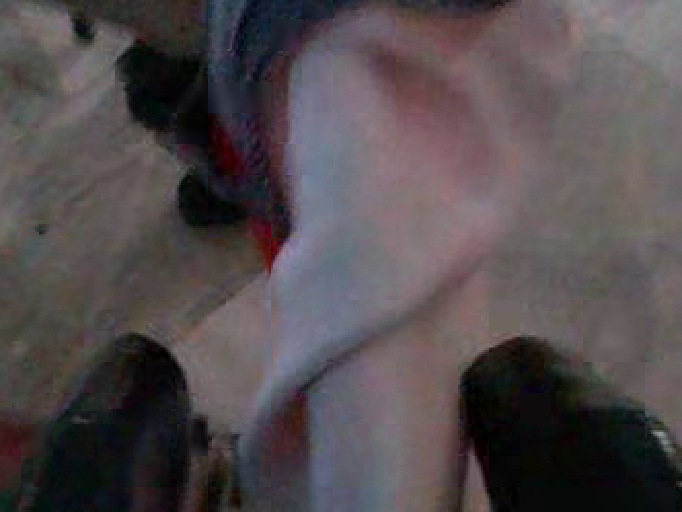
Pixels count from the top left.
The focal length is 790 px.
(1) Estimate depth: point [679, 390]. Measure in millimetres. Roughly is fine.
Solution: 675
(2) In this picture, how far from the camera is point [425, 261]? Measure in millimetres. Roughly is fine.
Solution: 99
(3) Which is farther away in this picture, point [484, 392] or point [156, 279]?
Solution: point [156, 279]
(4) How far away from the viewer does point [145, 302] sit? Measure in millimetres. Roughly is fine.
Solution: 748
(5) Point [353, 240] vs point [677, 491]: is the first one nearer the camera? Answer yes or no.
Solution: No
